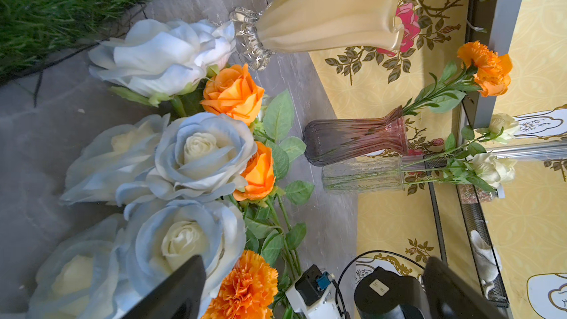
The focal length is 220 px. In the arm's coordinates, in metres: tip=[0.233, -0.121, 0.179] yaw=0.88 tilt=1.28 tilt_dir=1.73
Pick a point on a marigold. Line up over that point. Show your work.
Marigold: at (494, 67)
Going straight down, the gripper lands at: (151, 255)
Offset right in the image ≈ 0.249 m
Offset up in the image ≈ 0.211 m
Image right, in the arm's axes = (cos(yaw), sin(yaw)) = (cos(0.88), sin(0.88)) = (0.637, 0.771)
Image up, in the arm's axes = (-sin(yaw), cos(yaw)) = (-0.771, 0.637)
Move = offset right × image right + offset up × image up = 0.249 × (0.637, 0.771) + 0.211 × (-0.771, 0.637) = (-0.004, 0.326) m
Target = tip + move = (0.233, -0.121) + (-0.004, 0.326) = (0.229, 0.205) m
Length of the move = √((-0.004)² + 0.326²) = 0.326 m
Lined up before the move (within 0.02 m)? 0.326 ≥ 0.02, so no
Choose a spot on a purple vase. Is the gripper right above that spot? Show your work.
Purple vase: at (336, 140)
Going straight down, the gripper lands at: (151, 255)
Offset right in the image ≈ 0.342 m
Offset up in the image ≈ 0.180 m
Image right, in the arm's axes = (cos(yaw), sin(yaw)) = (cos(0.88), sin(0.88)) = (0.637, 0.771)
Image up, in the arm's axes = (-sin(yaw), cos(yaw)) = (-0.771, 0.637)
Move = offset right × image right + offset up × image up = 0.342 × (0.637, 0.771) + 0.180 × (-0.771, 0.637) = (0.079, 0.378) m
Target = tip + move = (0.233, -0.121) + (0.079, 0.378) = (0.312, 0.257) m
Length of the move = √(0.079² + 0.378²) = 0.386 m
Lined up (within 0.02 m)? 0.386 ≥ 0.02, so no
